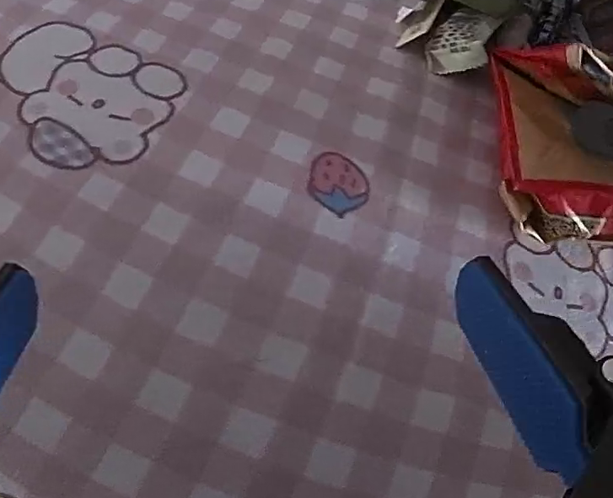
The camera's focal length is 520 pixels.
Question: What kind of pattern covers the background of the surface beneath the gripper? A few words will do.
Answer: pink and white checks

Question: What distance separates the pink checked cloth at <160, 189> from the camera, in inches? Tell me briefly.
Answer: Maybe 6.4 inches.

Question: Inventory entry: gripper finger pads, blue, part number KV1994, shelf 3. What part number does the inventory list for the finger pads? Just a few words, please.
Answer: KV1994

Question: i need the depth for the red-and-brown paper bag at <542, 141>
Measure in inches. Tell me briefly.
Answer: About 7.3 inches.

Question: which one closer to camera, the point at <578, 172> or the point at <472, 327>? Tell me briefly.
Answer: The point at <472, 327> is nearer the lens.

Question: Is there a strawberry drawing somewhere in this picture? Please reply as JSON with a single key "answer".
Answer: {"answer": "yes"}

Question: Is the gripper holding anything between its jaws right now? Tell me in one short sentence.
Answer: No, the gripper's jaws are open and nothing is held between them.

